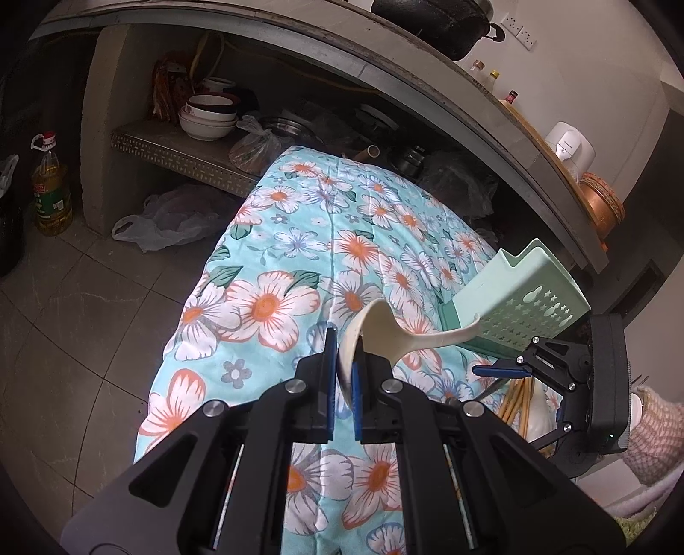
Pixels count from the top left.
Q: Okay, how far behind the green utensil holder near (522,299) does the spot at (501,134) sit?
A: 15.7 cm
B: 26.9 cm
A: A
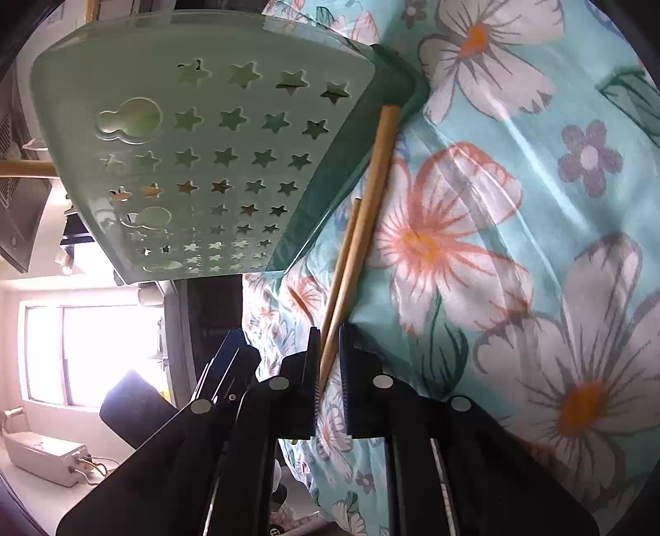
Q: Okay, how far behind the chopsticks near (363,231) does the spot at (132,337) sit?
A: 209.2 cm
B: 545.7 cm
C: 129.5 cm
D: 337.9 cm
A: C
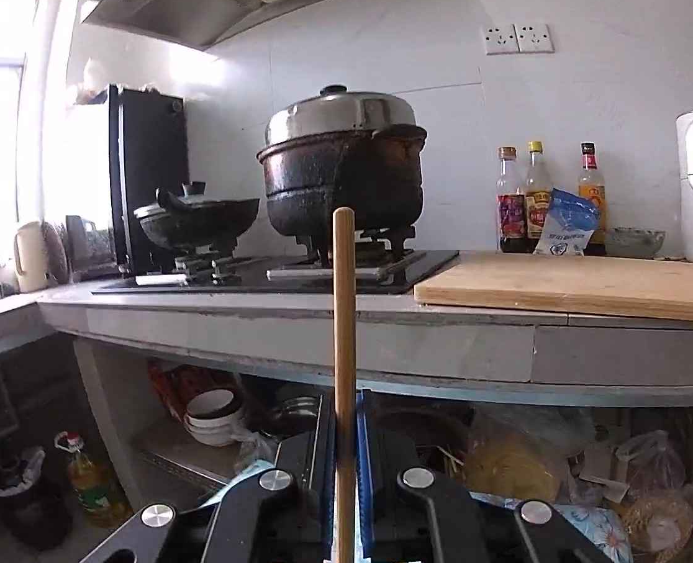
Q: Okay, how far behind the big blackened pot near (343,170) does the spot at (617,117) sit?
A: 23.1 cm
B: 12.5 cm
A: B
